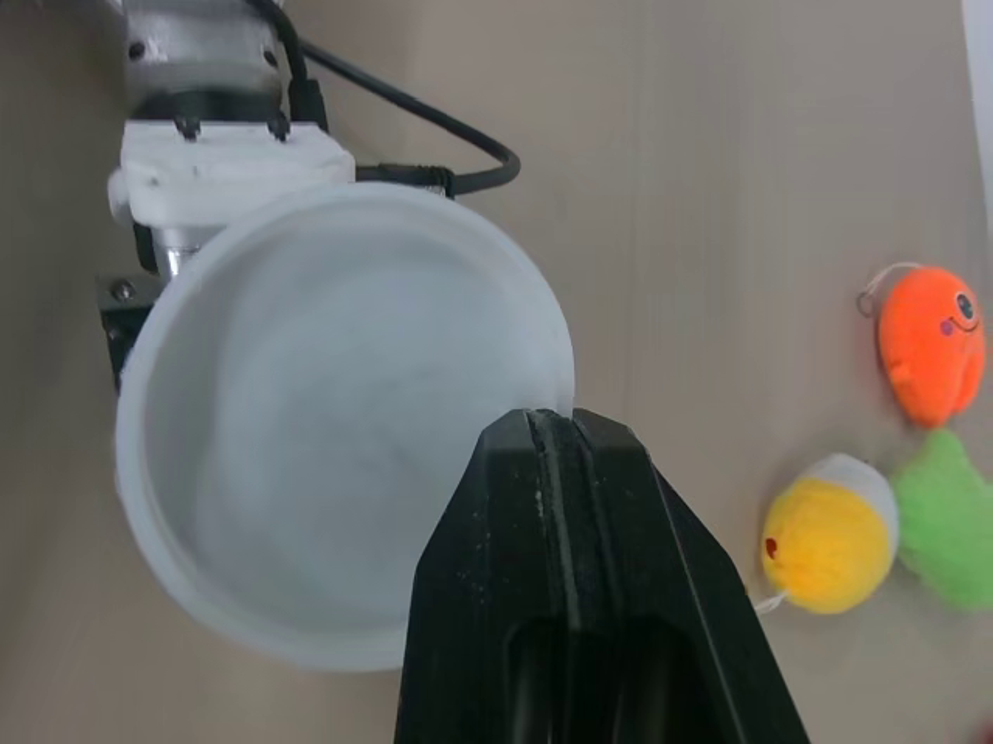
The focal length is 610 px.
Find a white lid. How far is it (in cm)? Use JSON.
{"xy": [328, 450], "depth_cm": 10.0}
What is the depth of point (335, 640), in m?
0.089
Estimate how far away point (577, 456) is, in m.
0.076
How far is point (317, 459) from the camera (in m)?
0.099
